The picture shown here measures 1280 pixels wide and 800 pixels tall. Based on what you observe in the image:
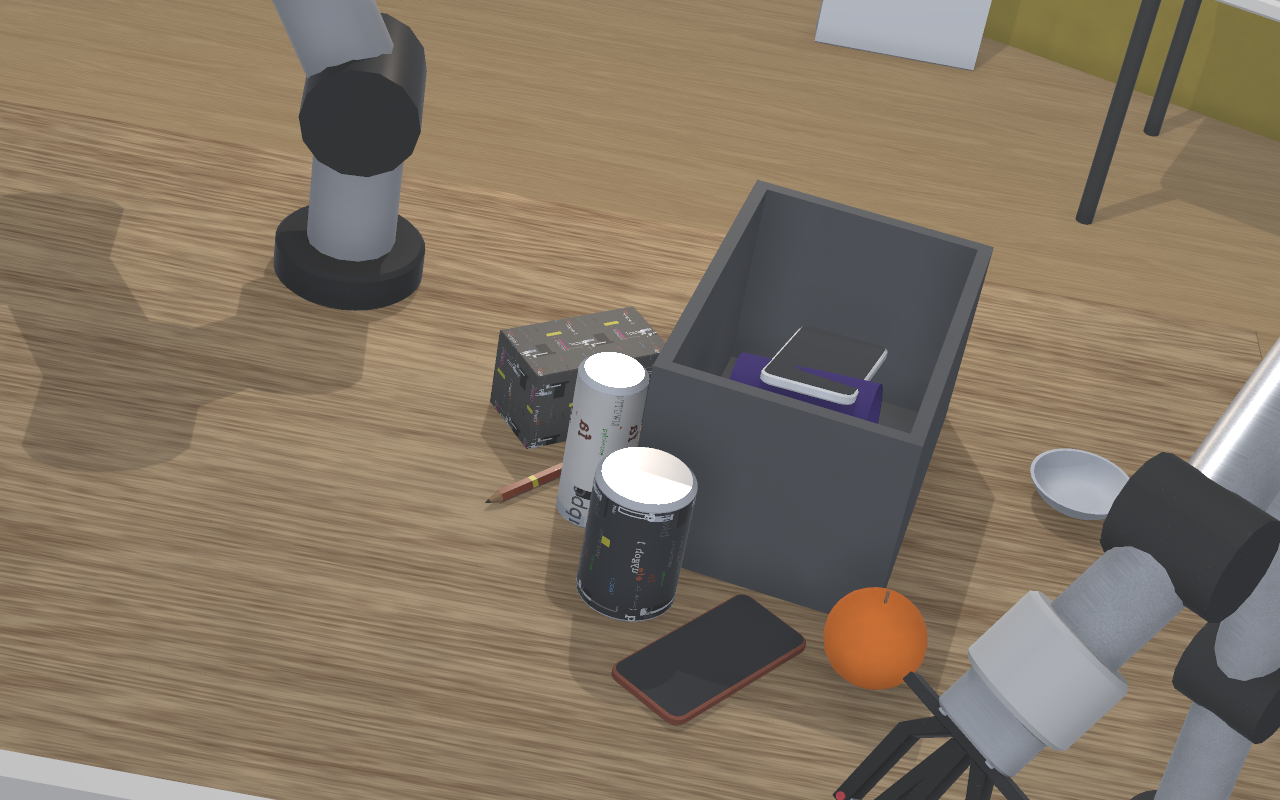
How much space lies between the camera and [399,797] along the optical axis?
4.911ft

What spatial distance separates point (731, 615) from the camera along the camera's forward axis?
1682mm

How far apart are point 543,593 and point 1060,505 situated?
0.437 metres

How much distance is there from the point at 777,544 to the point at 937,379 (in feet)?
0.554

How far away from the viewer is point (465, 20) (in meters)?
3.940

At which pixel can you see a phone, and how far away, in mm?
[824,358], 1811 mm

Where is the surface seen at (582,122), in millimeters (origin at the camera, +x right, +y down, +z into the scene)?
(-93, -448, 3711)

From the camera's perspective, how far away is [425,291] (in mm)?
1983

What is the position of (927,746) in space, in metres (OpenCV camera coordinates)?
(0.202, 0.243, 1.613)

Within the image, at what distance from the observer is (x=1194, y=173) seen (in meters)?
3.890

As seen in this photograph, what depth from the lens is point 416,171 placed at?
11.505 ft

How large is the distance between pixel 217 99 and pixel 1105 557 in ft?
8.887

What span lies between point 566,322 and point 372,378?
166 millimetres

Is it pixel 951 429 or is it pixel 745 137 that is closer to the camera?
pixel 951 429

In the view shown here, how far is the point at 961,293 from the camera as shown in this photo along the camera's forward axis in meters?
1.869

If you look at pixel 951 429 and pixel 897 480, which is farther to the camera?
pixel 951 429

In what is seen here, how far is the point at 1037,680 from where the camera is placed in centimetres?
107.1

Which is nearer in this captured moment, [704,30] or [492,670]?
[492,670]
